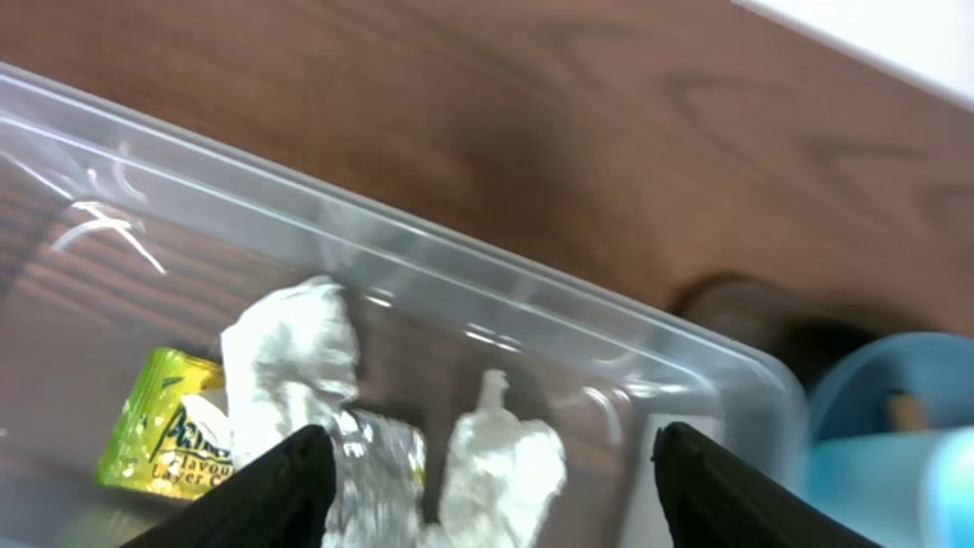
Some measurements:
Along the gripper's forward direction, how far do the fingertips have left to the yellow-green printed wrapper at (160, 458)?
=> Approx. 75 mm.
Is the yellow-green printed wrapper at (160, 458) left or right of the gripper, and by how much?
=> 134 mm to the left.
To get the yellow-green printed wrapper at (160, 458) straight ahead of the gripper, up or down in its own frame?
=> Down.
